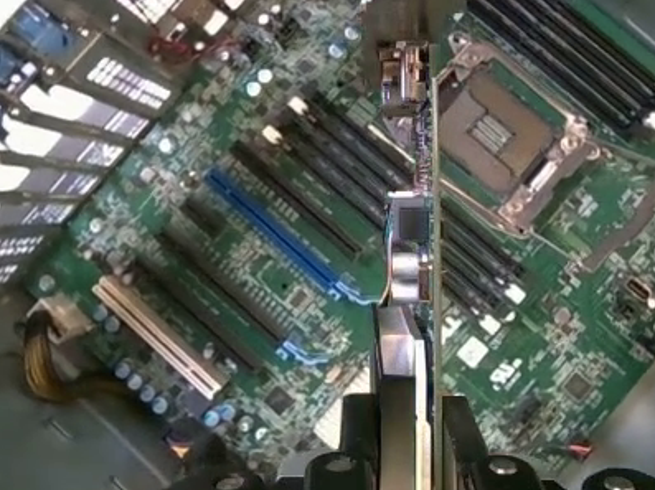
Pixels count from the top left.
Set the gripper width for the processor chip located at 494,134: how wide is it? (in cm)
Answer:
Approximately 5.7 centimetres.
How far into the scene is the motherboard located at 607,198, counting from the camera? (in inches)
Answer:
13.4 inches from the camera.
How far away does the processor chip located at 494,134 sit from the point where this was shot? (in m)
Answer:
0.348 metres, roughly.
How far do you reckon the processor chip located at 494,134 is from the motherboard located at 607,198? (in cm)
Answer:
My estimate is 6.8 centimetres.
